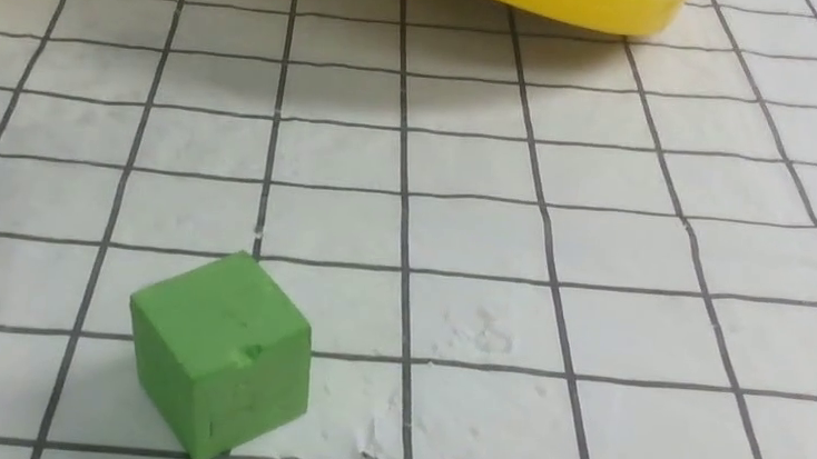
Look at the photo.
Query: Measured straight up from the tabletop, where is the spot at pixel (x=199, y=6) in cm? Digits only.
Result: 0.0
